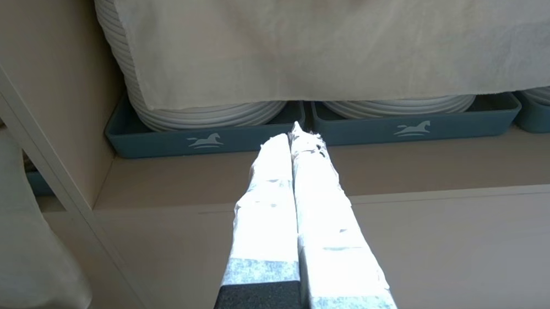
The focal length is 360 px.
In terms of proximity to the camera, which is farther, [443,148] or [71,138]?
[443,148]

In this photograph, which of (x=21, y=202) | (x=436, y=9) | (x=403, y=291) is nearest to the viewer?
(x=436, y=9)

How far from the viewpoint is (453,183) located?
40.6 cm

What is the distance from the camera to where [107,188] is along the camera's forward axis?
0.43 metres

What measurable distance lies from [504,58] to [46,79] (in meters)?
0.48

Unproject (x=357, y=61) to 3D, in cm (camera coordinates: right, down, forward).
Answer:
(8.6, -9.8, 37.7)

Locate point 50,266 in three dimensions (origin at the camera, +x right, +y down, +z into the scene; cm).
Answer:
(-29.1, 14.5, 44.0)

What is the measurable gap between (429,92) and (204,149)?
28.1cm

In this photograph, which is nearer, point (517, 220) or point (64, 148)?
point (64, 148)

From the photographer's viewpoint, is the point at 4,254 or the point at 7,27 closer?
the point at 7,27

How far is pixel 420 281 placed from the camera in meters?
0.51

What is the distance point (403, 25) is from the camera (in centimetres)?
35.6

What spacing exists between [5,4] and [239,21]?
0.20 meters

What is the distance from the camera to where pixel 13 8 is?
0.990 feet

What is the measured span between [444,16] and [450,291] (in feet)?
1.32

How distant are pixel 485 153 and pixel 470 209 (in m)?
0.07

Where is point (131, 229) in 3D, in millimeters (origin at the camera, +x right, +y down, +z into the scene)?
(-173, 91, 418)

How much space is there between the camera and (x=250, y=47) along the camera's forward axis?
1.227ft

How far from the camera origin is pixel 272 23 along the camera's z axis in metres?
0.35

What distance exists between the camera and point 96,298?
0.52m

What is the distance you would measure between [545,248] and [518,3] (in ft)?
1.07

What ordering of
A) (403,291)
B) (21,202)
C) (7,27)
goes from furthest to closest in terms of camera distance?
(403,291)
(21,202)
(7,27)

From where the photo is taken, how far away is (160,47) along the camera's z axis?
37.3 cm
